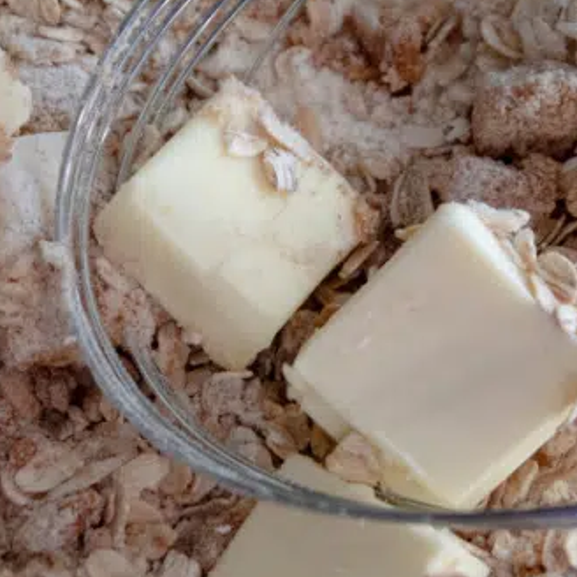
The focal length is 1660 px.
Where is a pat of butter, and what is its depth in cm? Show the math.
Position in the image: (445, 363)
Edges: (393, 257), (502, 479)
Span in pixels = sqrt((502 - 393)^2 + (479 - 257)^2) = 247 px
True span ≈ 3.0 cm
Distance from the camera = focal length * true span / span in pixels = 1660 * 3.0 / 247 = 20.2 cm
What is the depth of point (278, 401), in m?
0.219
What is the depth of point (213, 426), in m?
0.216
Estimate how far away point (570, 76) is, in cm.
21.5
